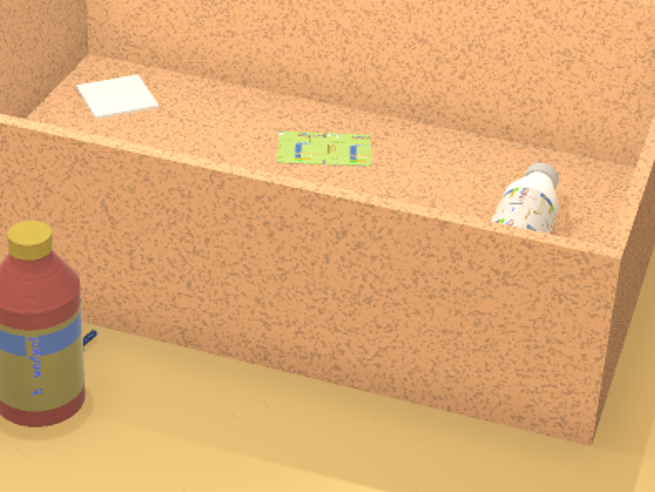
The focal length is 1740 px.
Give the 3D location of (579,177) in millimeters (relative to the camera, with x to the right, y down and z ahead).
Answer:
(230, -63, 1575)

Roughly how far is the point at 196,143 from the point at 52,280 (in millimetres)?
396

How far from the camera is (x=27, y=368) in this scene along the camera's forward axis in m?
1.248

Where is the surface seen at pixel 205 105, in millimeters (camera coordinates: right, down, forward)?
(-116, -134, 1653)

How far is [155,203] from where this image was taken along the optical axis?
1.292 m

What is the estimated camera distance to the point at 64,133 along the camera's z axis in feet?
4.228

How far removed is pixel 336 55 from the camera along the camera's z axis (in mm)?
1632

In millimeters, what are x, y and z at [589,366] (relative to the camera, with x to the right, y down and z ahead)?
(187, 86, 1243)

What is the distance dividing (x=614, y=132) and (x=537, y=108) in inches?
2.89

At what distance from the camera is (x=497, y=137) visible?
1.623 meters

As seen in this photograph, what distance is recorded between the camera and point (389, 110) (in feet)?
5.402

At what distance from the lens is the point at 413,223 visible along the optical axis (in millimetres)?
1225

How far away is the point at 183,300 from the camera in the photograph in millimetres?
1334

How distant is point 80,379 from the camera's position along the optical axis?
50.58 inches
